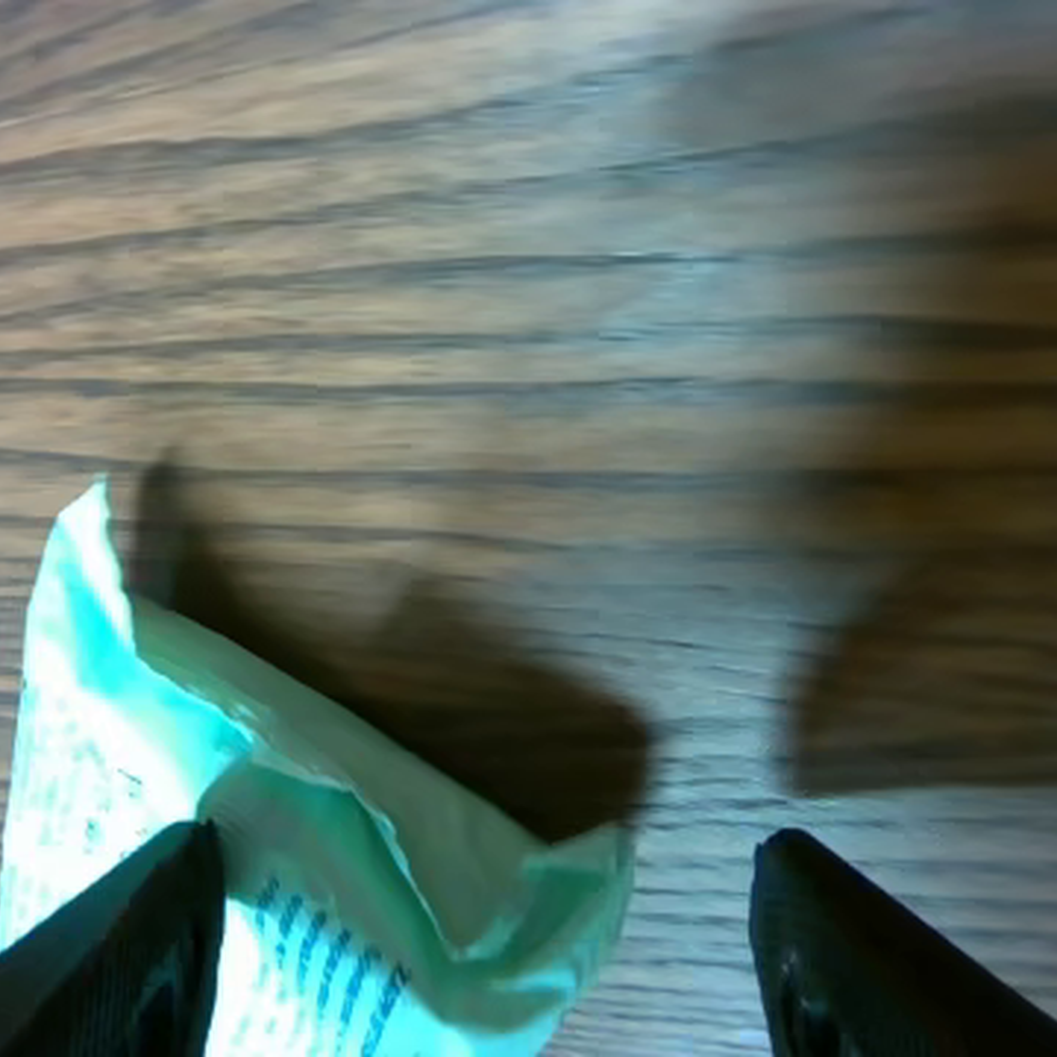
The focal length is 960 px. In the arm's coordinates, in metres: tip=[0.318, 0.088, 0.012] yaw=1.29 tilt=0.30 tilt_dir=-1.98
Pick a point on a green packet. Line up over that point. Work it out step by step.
Green packet: pixel (424, 926)
Where the gripper would land: (546, 756)
Gap right in the image ≈ -0.008 m
Gap up in the image ≈ -0.009 m
Image right, in the arm's axes = (cos(yaw), sin(yaw)) = (cos(1.29), sin(1.29)) = (0.277, 0.961)
Image up, in the arm's axes = (-sin(yaw), cos(yaw)) = (-0.961, 0.277)
Move = gap right * image right + gap up * image up = -0.008 * (0.277, 0.961) + (-0.009) * (-0.961, 0.277) = (0.006, -0.010) m
Goal = tip + move = (0.318, 0.088) + (0.006, -0.010) = (0.324, 0.078) m
Length of the move = sqrt(0.006^2 + (-0.010)^2) = 0.012 m
Lined up already (within 0.02 m)? 0.012 < 0.02, so yes
